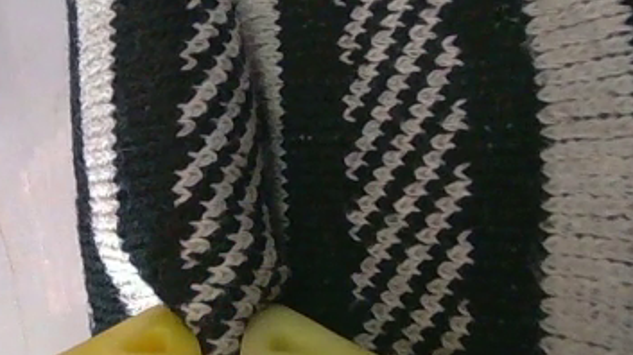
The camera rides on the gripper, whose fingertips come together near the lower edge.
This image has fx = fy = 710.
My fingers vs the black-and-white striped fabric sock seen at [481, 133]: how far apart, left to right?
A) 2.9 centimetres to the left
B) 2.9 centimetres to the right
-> B
